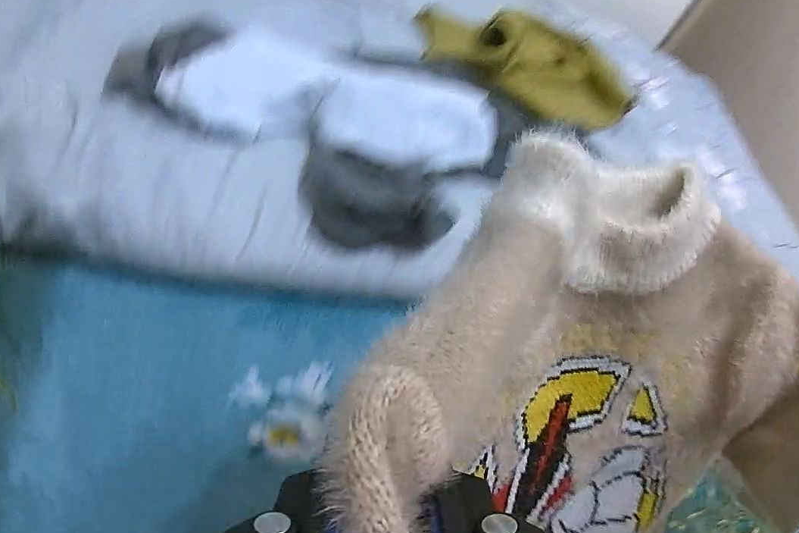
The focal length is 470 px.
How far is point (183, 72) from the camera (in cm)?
44.4
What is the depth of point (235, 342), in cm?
40.3
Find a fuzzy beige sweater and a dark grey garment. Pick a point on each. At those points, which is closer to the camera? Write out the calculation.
Fuzzy beige sweater: at (561, 345), depth ≈ 14.7 cm
Dark grey garment: at (363, 204), depth ≈ 41.7 cm
Compare the depths: 14.7 < 41.7
Closer: fuzzy beige sweater
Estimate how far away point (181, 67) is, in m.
0.45
